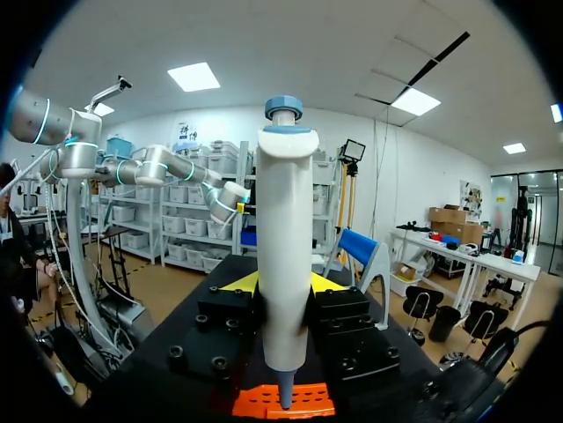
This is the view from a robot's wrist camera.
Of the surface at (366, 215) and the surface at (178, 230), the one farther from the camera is the surface at (366, 215).
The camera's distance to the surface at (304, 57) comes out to 1.51 metres.
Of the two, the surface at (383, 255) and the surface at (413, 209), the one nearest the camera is the surface at (383, 255).
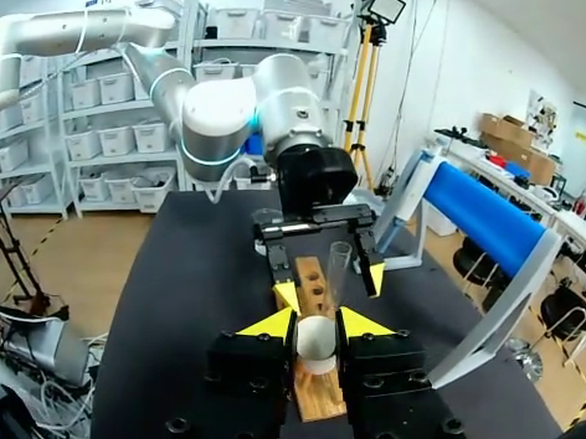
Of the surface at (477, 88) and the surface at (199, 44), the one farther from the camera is the surface at (477, 88).
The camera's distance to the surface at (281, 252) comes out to 0.28 metres.
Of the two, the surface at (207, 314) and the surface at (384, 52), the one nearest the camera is the surface at (207, 314).
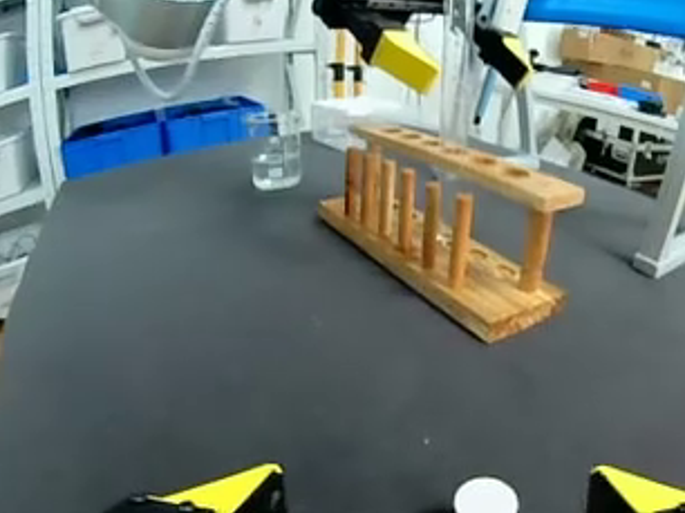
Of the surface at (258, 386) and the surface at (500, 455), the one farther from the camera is the surface at (258, 386).
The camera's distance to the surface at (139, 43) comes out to 0.41 metres.
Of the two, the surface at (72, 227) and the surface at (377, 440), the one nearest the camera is the surface at (377, 440).
